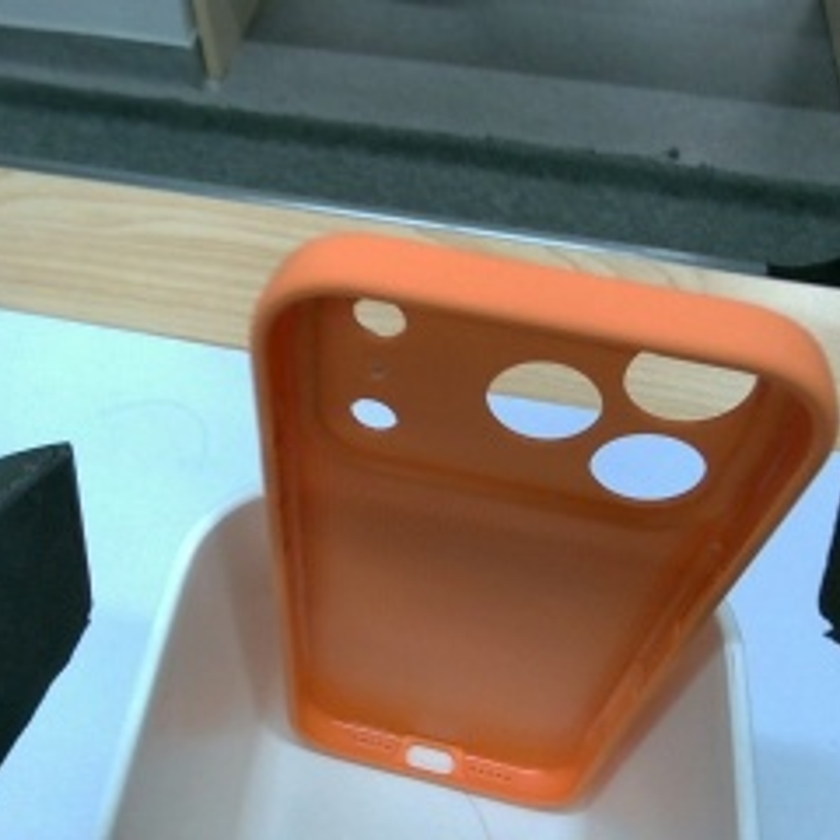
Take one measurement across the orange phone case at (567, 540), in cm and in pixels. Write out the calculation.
Real span ≈ 7.3 cm
Edges: (266, 484), (741, 573)
Span in pixels = √((741 − 266)² + (573 − 484)²) = 483 px
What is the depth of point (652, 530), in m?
0.119
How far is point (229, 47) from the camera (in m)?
1.419
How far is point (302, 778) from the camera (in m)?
0.198
